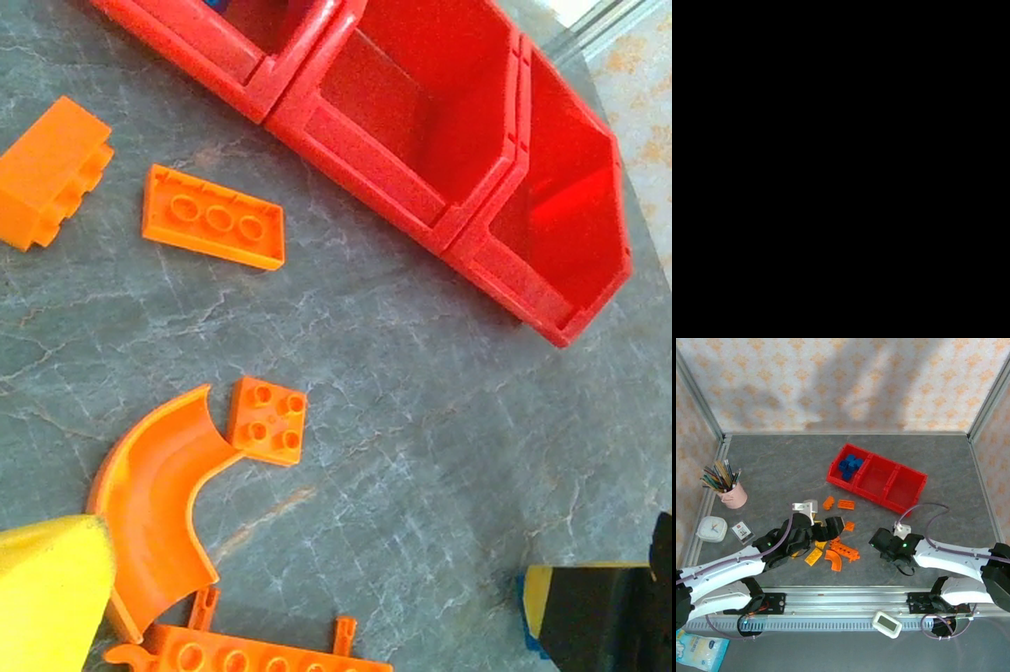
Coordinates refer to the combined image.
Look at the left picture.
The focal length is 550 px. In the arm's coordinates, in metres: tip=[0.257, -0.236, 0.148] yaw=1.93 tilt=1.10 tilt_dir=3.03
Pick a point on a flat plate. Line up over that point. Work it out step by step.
Flat plate: at (211, 217)
Spot straight below the gripper: (133, 573)
Gap right in the image ≈ 0.008 m
Gap up in the image ≈ 0.150 m
Image right, in the arm's axes = (cos(yaw), sin(yaw)) = (cos(1.93), sin(1.93)) = (-0.352, 0.936)
Image up, in the arm's axes = (-sin(yaw), cos(yaw)) = (-0.936, -0.352)
Move = gap right × image right + gap up × image up = 0.008 × (-0.352, 0.936) + 0.150 × (-0.936, -0.352) = (-0.143, -0.045) m
New position = tip + move = (0.257, -0.236) + (-0.143, -0.045) = (0.114, -0.281) m
Length of the move = √((-0.143)² + (-0.045)²) = 0.150 m
Lined up already (within 0.02 m)? 0.150 ≥ 0.02, so no
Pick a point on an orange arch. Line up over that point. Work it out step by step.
Orange arch: at (161, 490)
Spot straight below the gripper: (133, 573)
Gap right in the image ≈ 0.005 m
Gap up in the image ≈ 0.027 m
Image right, in the arm's axes = (cos(yaw), sin(yaw)) = (cos(1.93), sin(1.93)) = (-0.352, 0.936)
Image up, in the arm's axes = (-sin(yaw), cos(yaw)) = (-0.936, -0.352)
Move = gap right × image right + gap up × image up = 0.005 × (-0.352, 0.936) + 0.027 × (-0.936, -0.352) = (-0.027, -0.005) m
New position = tip + move = (0.257, -0.236) + (-0.027, -0.005) = (0.230, -0.241) m
Length of the move = √((-0.027)² + (-0.005)²) = 0.027 m
Lined up already (within 0.02 m)? 0.027 ≥ 0.02, so no
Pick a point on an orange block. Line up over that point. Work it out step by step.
Orange block: at (42, 171)
Spot straight below the gripper: (133, 573)
Gap right in the image ≈ -0.060 m
Gap up in the image ≈ 0.123 m
Image right, in the arm's axes = (cos(yaw), sin(yaw)) = (cos(1.93), sin(1.93)) = (-0.352, 0.936)
Image up, in the arm's axes = (-sin(yaw), cos(yaw)) = (-0.936, -0.352)
Move = gap right × image right + gap up × image up = -0.060 × (-0.352, 0.936) + 0.123 × (-0.936, -0.352) = (-0.094, -0.099) m
New position = tip + move = (0.257, -0.236) + (-0.094, -0.099) = (0.163, -0.335) m
Length of the move = √((-0.094)² + (-0.099)²) = 0.137 m
Lined up already (within 0.02 m)? 0.137 ≥ 0.02, so no
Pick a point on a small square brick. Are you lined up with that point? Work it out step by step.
Small square brick: at (268, 419)
Spot straight below the gripper: (133, 573)
Gap right in the image ≈ 0.046 m
Gap up in the image ≈ 0.062 m
Image right, in the arm's axes = (cos(yaw), sin(yaw)) = (cos(1.93), sin(1.93)) = (-0.352, 0.936)
Image up, in the arm's axes = (-sin(yaw), cos(yaw)) = (-0.936, -0.352)
Move = gap right × image right + gap up × image up = 0.046 × (-0.352, 0.936) + 0.062 × (-0.936, -0.352) = (-0.074, 0.021) m
New position = tip + move = (0.257, -0.236) + (-0.074, 0.021) = (0.183, -0.215) m
Length of the move = √((-0.074)² + 0.021²) = 0.077 m
Lined up (within 0.02 m)? 0.077 ≥ 0.02, so no
